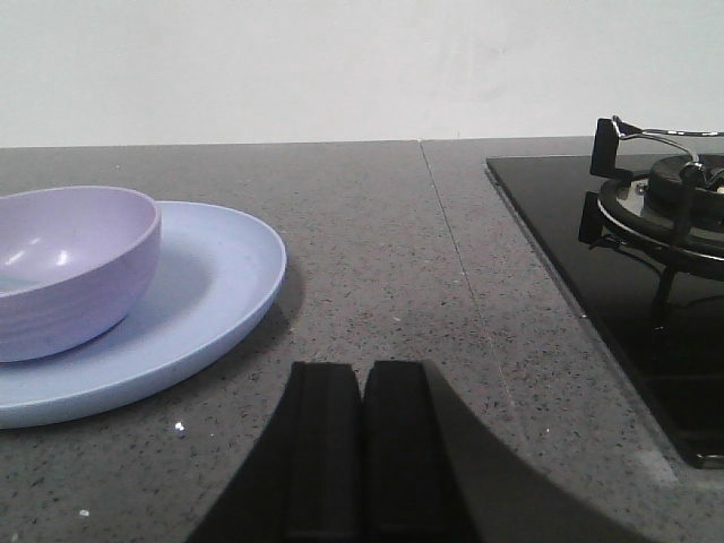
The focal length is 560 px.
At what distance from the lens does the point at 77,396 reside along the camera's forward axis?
0.223 metres

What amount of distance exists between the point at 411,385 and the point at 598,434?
0.552 feet

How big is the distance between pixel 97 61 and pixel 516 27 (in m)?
0.472

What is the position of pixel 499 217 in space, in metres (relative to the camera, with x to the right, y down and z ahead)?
(0.112, -0.028, 0.454)

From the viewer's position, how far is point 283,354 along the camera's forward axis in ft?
0.952

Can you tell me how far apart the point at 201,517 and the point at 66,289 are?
0.113m

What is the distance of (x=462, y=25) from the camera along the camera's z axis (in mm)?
625

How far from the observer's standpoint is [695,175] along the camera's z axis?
0.369 meters

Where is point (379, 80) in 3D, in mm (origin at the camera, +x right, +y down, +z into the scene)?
(21, -199, 650)

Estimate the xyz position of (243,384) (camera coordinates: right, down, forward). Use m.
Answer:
(-0.056, 0.063, 0.269)

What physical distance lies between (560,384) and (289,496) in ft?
0.725

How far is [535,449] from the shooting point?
23.2 centimetres

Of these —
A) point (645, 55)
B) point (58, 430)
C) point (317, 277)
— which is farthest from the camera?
point (645, 55)

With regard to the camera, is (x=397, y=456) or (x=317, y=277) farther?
(x=317, y=277)

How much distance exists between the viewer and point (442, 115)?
2.190 ft

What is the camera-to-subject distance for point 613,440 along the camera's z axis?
235 millimetres

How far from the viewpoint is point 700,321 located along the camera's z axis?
302 mm

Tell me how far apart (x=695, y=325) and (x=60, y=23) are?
672mm

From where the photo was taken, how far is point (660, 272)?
35.1 cm

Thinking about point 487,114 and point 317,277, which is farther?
point 487,114

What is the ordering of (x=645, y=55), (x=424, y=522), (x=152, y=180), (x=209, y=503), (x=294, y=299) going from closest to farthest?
(x=424, y=522), (x=209, y=503), (x=294, y=299), (x=152, y=180), (x=645, y=55)

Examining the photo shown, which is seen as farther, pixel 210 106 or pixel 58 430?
pixel 210 106

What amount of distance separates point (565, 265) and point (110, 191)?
0.946 ft
